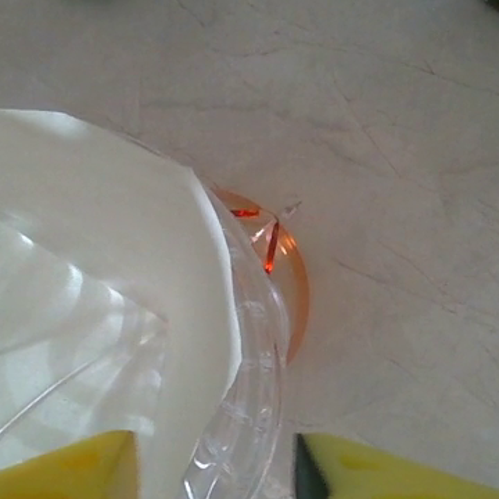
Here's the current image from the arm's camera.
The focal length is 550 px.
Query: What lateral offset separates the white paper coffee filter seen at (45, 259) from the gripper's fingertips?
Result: 1.9 inches to the left
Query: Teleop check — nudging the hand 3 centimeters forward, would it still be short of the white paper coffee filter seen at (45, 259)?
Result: Yes
